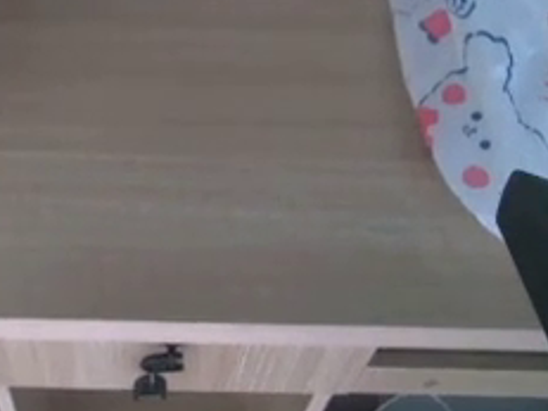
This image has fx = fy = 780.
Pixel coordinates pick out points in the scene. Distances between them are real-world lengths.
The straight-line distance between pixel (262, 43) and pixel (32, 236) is 0.247 m.
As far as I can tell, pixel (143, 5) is 0.631 m from the camera.
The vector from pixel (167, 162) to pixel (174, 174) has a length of 0.011 m.
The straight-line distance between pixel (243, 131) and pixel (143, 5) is 0.149 m.
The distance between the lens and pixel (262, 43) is 0.627 m.
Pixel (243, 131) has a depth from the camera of 0.570 m.
